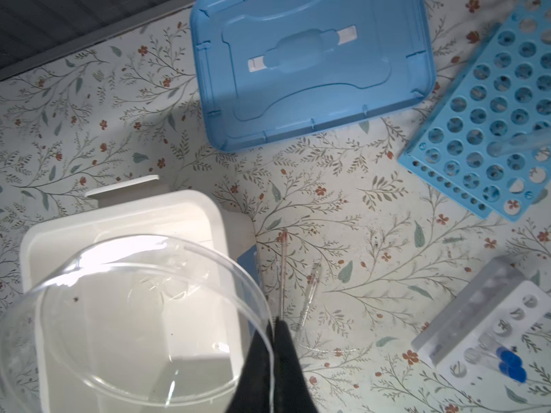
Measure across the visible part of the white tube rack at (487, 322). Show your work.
Physical size: about 13.8 cm
Opposite edges: (437, 371), (526, 279)
Size in the image = sqrt((526 - 437)^2 + (371 - 279)^2) = 128 px
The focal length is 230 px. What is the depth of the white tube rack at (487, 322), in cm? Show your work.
Distance = focal length * physical size / size in the image = 230 * 13.8 / 128 = 24.8 cm
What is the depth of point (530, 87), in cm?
24.7
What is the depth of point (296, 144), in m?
0.359
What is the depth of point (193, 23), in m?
0.380
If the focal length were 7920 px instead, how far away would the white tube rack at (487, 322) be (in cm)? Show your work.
Distance = focal length * physical size / size in the image = 7920 * 13.8 / 128 = 853.9 cm
